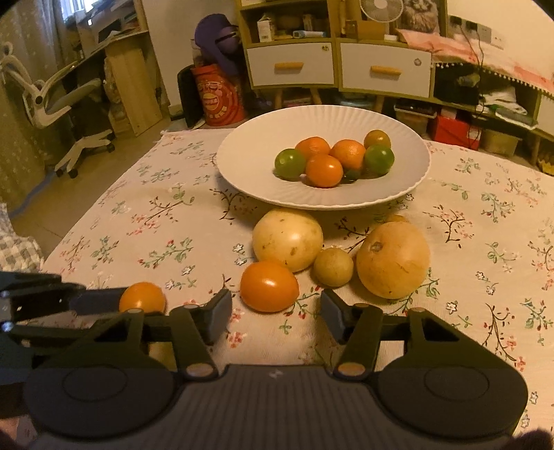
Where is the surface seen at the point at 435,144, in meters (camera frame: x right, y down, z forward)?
(0.219, -0.123, 0.285)

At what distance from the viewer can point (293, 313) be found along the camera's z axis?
0.543 ft

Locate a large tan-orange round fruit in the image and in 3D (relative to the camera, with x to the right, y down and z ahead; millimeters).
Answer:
[393, 260], at (70, 15, 139)

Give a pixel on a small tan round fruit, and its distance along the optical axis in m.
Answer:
[333, 267], 0.164 m

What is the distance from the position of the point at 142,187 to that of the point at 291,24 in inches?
41.68

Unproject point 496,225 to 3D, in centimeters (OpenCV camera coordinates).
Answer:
(21.0, -0.9, 17.7)

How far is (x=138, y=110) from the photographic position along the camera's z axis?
4.646 ft

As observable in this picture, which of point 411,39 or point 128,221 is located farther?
point 411,39

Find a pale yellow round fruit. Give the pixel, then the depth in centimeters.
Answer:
(287, 240), 16.9 centimeters

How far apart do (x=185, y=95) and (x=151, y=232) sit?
1.162 m

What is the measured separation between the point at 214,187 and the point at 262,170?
5.0cm

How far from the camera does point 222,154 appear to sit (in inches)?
9.46

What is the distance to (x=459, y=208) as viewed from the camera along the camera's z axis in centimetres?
20.3

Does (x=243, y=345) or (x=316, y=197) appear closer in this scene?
(x=243, y=345)

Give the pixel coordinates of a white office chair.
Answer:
[59,104]

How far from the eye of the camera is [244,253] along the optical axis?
0.680 ft

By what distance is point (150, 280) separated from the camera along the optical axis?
0.197 metres

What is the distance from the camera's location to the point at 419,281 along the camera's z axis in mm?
138

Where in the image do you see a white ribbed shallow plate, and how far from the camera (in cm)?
(249, 152), 26.4 cm

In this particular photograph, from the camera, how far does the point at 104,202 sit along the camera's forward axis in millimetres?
293

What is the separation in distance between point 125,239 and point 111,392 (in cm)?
22.9

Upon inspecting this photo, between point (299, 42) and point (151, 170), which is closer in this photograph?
point (151, 170)

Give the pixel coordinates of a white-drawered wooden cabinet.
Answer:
(344, 66)
